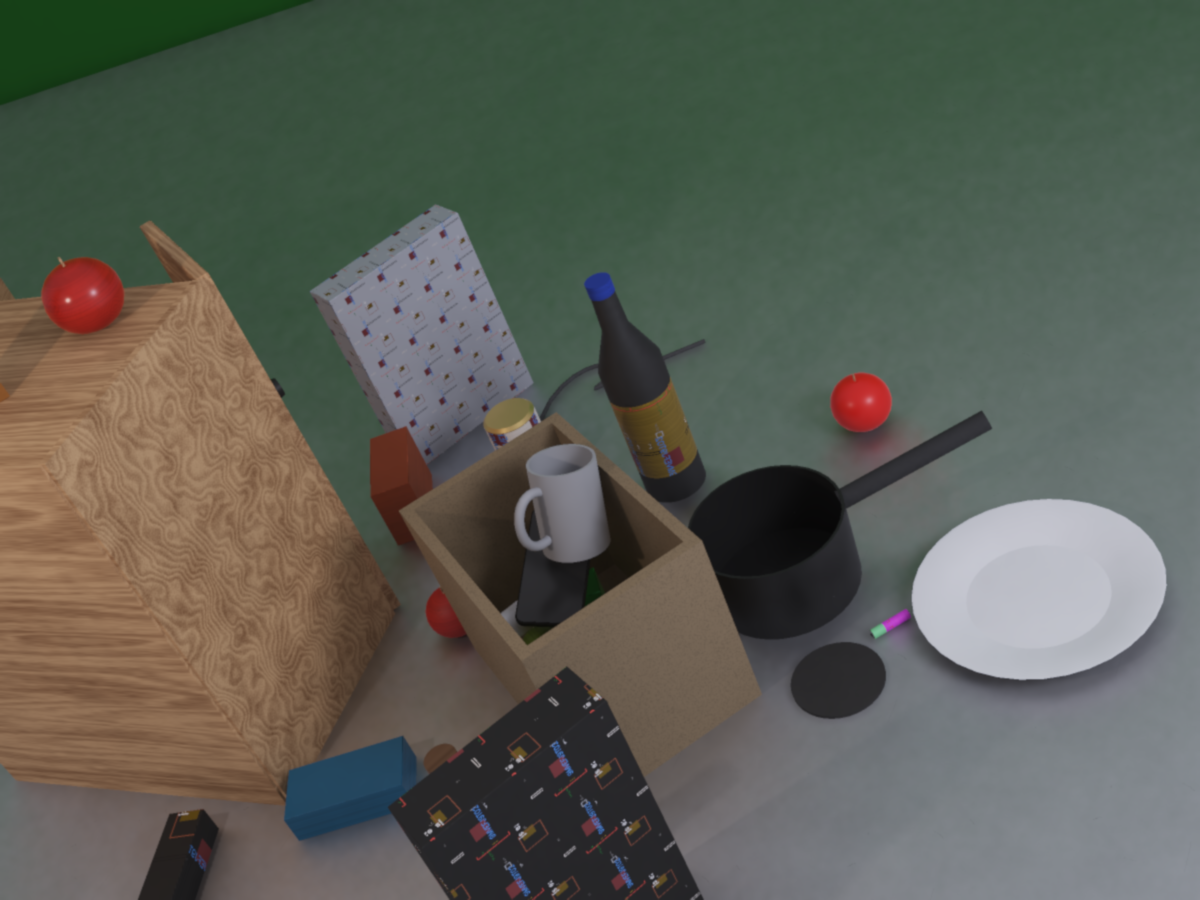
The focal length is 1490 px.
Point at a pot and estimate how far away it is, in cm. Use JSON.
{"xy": [793, 528], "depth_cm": 166.9}
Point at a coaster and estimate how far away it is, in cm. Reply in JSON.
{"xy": [838, 680], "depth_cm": 148.1}
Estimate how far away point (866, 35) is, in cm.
255.4
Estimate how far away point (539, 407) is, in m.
2.021
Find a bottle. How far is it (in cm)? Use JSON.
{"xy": [644, 400], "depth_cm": 168.5}
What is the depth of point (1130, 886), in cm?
122.0
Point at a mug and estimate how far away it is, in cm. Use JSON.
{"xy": [565, 504], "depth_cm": 148.1}
